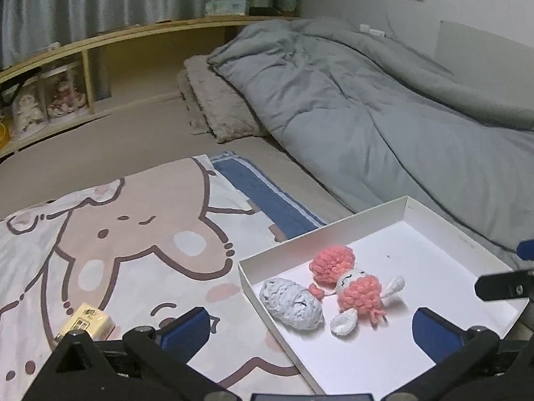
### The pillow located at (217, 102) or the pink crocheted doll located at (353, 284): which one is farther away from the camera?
The pillow.

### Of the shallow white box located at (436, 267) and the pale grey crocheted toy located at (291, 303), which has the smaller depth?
The pale grey crocheted toy.

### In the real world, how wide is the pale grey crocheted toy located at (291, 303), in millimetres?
50 millimetres.

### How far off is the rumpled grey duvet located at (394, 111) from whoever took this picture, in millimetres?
607 millimetres.

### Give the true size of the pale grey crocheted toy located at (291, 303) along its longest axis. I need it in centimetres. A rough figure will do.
8 centimetres.

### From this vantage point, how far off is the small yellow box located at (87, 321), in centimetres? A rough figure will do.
29 centimetres.

